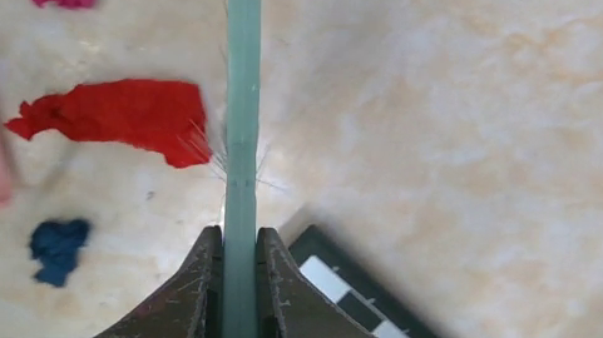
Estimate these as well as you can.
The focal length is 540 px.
[request] If the dark blue scrap at pixel (60, 237) swapped spots with whatever lies at the centre of the frame, would the dark blue scrap at pixel (60, 237) head left or right?
A. right B. left
[reply] A
[request] To centre the red scrap at pixel (146, 114) in the shot, which way should the camera pan, right or left?
A. right B. left
[reply] B
